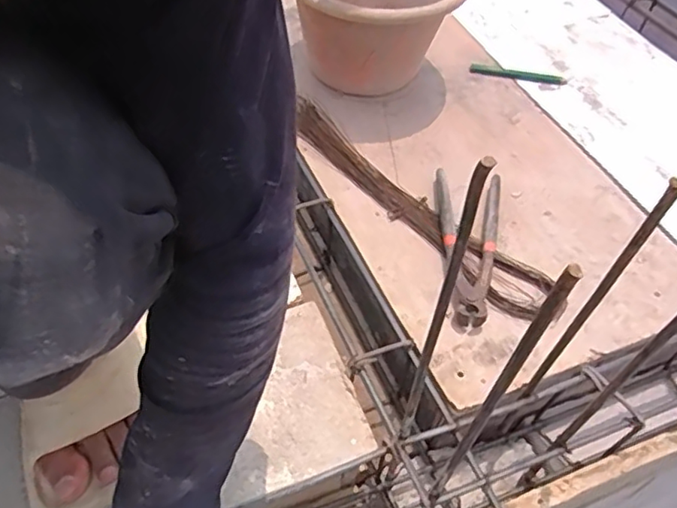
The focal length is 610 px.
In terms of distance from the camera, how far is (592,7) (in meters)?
1.08

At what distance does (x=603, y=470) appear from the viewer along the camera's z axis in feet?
1.89

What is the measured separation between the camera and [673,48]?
97.5cm

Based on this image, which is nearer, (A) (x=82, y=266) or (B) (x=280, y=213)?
(A) (x=82, y=266)

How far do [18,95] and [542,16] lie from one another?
1039mm

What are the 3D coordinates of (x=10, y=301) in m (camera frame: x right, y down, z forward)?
(-0.108, 0.016, 0.195)

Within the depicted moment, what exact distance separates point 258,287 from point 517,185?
0.52m

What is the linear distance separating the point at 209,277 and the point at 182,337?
0.176 feet

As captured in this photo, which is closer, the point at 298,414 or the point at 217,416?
the point at 217,416

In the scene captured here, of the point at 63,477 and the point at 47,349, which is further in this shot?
the point at 63,477

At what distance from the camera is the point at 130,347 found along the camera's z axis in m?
0.55

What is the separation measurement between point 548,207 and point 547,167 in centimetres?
6.5

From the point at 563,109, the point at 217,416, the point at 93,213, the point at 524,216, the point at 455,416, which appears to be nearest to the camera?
the point at 93,213

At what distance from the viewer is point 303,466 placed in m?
0.54

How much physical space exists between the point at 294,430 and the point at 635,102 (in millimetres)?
679

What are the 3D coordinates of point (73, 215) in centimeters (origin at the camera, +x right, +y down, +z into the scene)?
(-8.9, -1.3, 20.0)

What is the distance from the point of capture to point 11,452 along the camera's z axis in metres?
0.53

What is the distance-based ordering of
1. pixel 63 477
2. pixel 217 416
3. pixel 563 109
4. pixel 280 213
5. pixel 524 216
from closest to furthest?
1. pixel 280 213
2. pixel 217 416
3. pixel 63 477
4. pixel 524 216
5. pixel 563 109

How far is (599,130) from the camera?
84.4cm

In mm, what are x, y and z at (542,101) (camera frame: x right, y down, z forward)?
(296, -222, 893)

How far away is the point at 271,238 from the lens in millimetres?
320

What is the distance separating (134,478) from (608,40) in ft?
3.21

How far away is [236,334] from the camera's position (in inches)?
13.30
